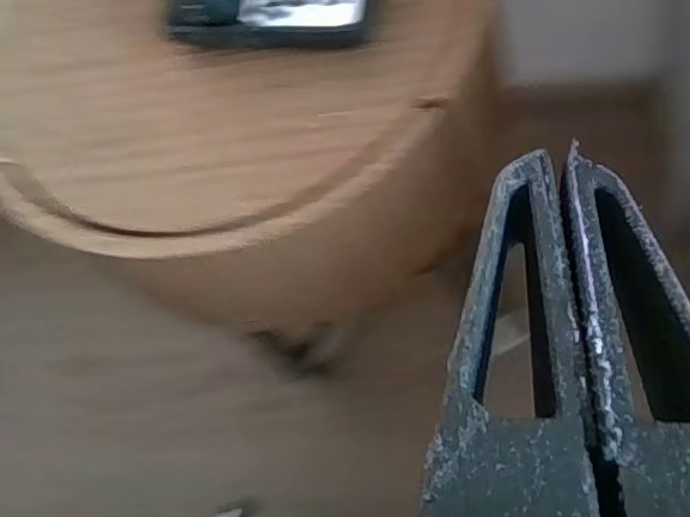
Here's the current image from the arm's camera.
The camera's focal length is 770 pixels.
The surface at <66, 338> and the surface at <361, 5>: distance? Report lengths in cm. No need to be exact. 90
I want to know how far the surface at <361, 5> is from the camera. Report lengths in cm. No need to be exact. 51
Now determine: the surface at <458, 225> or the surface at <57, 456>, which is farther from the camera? surface at <57, 456>
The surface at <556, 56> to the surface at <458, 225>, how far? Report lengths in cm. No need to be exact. 54
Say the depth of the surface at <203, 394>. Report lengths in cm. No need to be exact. 113
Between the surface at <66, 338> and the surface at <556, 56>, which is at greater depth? surface at <66, 338>
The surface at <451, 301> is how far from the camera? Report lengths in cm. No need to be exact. 106
